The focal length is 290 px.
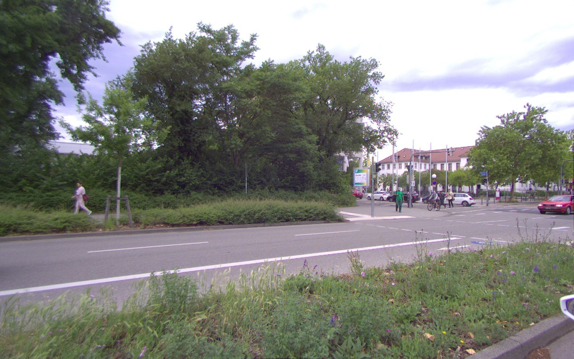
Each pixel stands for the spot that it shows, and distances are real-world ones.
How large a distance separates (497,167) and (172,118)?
38740 millimetres

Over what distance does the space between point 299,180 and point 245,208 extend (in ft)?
37.3

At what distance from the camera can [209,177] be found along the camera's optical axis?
20.6 meters

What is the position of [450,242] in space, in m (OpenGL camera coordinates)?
(4.56, -1.64, -8.32)

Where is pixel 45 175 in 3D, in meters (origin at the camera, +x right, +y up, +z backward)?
(-12.32, 0.28, -14.90)

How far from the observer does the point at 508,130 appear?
132 ft

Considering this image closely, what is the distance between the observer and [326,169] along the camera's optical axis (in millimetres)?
25785

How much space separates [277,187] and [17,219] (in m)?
17.4

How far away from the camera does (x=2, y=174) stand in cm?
1401

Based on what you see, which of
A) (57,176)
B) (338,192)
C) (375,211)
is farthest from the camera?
(338,192)

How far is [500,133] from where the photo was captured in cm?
3968

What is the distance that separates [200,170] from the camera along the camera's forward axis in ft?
63.0

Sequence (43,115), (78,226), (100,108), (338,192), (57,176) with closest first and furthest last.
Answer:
(78,226) < (100,108) < (57,176) < (338,192) < (43,115)

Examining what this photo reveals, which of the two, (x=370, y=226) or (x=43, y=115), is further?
(x=43, y=115)

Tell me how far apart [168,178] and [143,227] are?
26.8ft

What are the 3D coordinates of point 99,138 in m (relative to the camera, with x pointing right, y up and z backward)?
(-6.63, 1.45, -10.27)

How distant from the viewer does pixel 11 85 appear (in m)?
15.2

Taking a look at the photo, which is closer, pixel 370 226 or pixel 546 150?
pixel 370 226

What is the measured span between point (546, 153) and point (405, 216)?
3389 centimetres

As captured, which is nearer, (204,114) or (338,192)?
(204,114)

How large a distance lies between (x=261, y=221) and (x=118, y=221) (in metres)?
5.55

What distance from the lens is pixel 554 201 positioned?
21620mm

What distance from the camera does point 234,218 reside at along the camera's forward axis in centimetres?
1256
